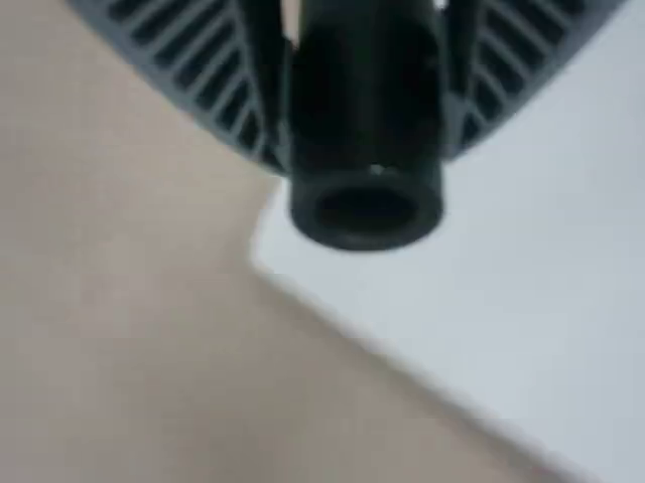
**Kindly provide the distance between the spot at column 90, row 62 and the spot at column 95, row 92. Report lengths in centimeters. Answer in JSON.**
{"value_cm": 1.4}

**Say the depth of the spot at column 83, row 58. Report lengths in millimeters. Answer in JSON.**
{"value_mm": 222}

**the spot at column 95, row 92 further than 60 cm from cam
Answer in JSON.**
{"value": false}

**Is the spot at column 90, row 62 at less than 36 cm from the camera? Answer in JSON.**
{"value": true}

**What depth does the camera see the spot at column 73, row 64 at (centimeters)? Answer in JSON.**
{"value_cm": 22.0}

